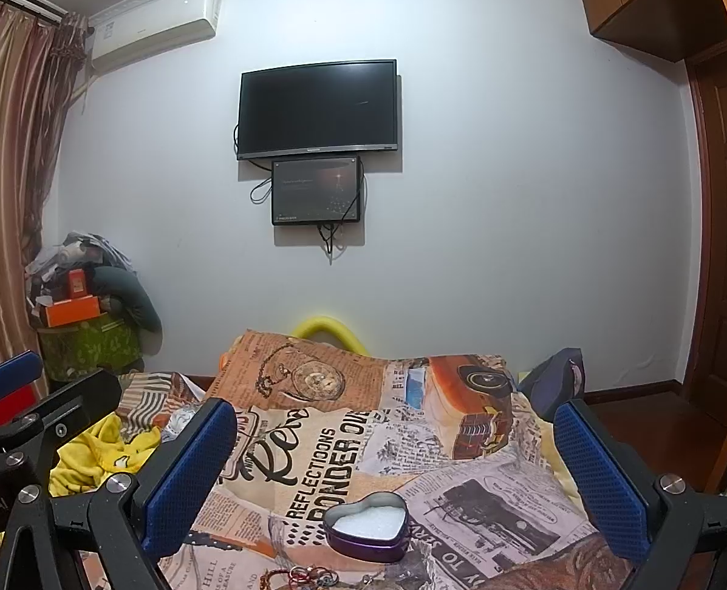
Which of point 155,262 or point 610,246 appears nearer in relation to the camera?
point 610,246

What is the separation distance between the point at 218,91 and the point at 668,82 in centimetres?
250.2

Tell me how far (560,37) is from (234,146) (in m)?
1.744

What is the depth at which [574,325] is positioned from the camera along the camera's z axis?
5.443 feet

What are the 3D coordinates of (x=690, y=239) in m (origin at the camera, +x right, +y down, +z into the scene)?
(1.853, -0.329, 1.515)

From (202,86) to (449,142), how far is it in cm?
127.0

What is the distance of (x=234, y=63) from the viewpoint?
1.549 meters

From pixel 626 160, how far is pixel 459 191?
94.7cm

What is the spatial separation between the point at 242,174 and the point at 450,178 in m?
0.964

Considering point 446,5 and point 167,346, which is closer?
point 446,5

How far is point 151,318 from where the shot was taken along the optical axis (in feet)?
5.638

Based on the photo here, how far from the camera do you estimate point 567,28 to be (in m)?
1.382

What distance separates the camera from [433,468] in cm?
52.2

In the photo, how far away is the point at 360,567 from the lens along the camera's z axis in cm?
32.4

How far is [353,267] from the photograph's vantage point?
168.4 cm

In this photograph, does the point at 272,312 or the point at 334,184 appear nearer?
the point at 334,184

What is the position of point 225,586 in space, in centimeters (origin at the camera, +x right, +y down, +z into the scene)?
(-14.2, 28.3, 26.6)

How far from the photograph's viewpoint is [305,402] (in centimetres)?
77.0

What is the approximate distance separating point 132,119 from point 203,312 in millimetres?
1166

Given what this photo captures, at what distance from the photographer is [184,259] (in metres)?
1.729

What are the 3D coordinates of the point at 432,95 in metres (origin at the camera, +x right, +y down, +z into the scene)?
(0.302, -0.913, 1.522)
